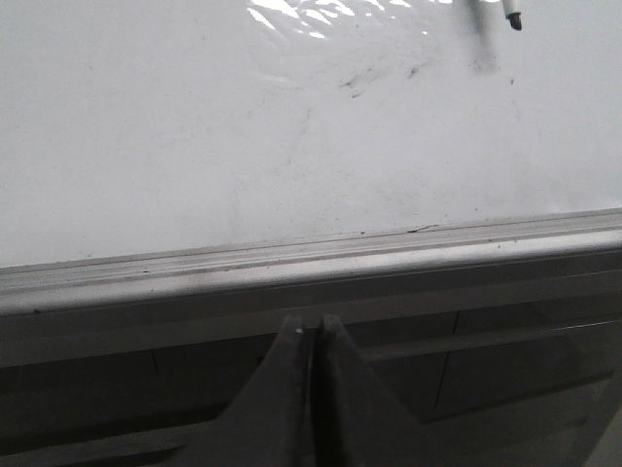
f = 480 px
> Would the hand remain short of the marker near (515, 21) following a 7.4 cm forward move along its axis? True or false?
True
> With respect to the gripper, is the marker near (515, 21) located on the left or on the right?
Right
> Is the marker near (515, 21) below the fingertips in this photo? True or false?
False
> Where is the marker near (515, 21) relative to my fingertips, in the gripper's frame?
Right 10.0 cm, up 7.7 cm, forward 15.0 cm
